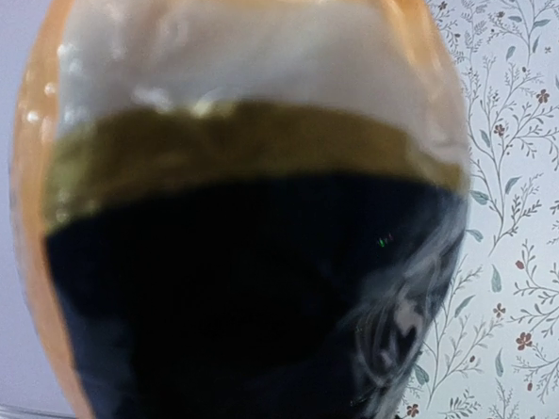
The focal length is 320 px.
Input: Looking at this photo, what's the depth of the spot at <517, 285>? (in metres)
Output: about 0.275 m
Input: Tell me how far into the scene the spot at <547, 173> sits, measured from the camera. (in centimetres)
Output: about 26.8 cm
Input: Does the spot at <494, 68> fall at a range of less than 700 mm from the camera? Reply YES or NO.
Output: YES
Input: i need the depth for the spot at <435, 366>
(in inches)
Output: about 12.8 in
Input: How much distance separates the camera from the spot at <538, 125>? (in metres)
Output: about 0.281 m
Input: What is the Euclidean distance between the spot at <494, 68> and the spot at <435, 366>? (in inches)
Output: about 15.4 in
